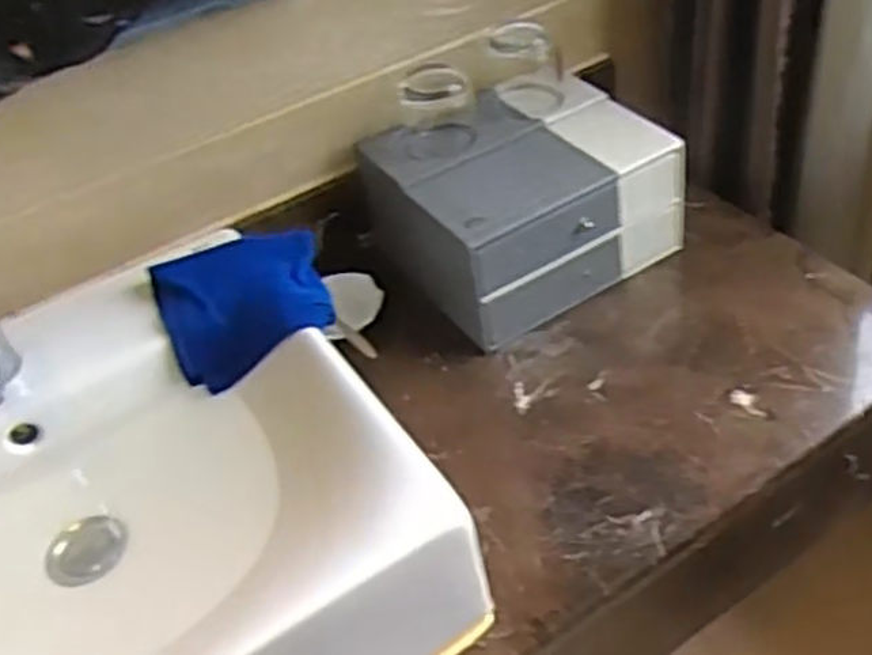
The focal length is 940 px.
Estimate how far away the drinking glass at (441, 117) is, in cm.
93.8
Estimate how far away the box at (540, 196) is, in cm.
98.2
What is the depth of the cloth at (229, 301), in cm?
81.3
